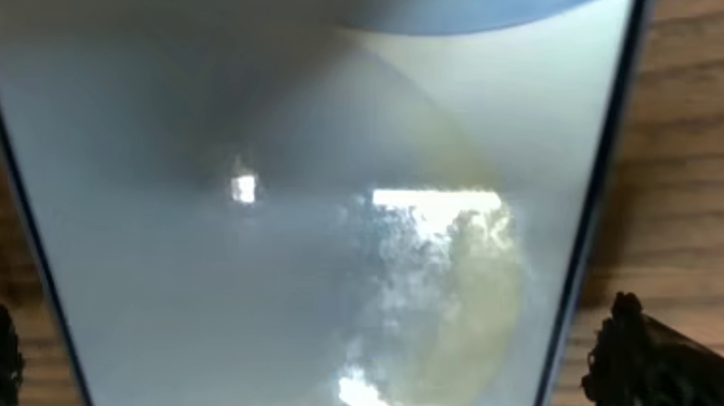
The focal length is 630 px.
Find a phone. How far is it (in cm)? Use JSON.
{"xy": [305, 2], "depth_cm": 7.5}
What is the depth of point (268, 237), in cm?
9.1
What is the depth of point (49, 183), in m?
0.09
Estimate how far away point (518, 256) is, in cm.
9.4
